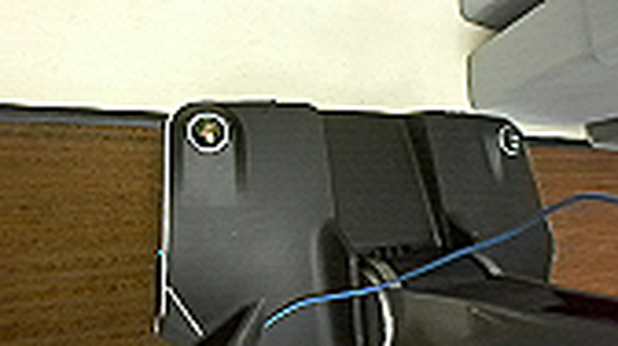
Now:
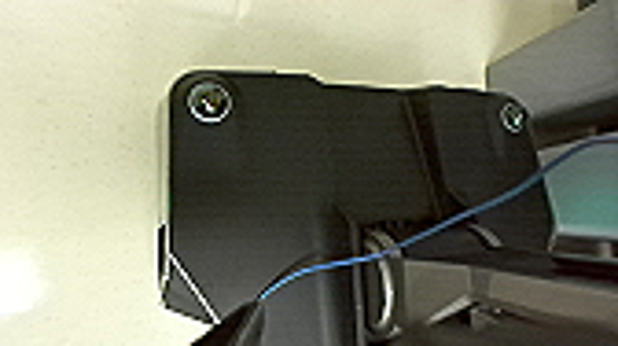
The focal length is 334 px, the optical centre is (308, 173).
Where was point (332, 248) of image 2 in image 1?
[331, 278]
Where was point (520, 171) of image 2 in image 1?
[519, 192]
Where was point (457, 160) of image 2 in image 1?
[455, 184]
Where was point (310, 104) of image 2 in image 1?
[308, 132]
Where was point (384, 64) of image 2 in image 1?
[381, 85]
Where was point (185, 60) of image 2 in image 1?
[185, 85]
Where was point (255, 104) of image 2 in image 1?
[253, 133]
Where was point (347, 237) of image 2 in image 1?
[346, 266]
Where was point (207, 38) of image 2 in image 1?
[207, 63]
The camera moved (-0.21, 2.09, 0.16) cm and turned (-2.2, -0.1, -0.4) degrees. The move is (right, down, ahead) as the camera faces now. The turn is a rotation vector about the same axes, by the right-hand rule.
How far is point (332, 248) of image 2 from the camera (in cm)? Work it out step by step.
Match in image 1: (331, 278)
Lens distortion: small
Corrected for the turn = (331, 278) rotated by (2.2, 0.1, 0.4) degrees = (331, 264)
Disparity in y = 264 − 248 = 16 px
Pixels from centre = 264 − 173 = 91 px
Depth = (focal length × move down − pixels from centre × move ahead) ÷ disparity = (334 × 2.09 − 91 × 0.16) ÷ 16 = (698.06 − 14.56) ÷ 16 = 683.5 ÷ 16 = 42.7 cm
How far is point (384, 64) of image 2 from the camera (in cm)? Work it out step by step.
Match in image 1: (381, 85)
Lens distortion: small
Corrected for the turn = (381, 85) rotated by (2.2, 0.1, 0.4) degrees = (383, 72)
Disparity in y = 72 − 64 = 8 px, too small to triangulate
Depth ≈ 90.3 cm
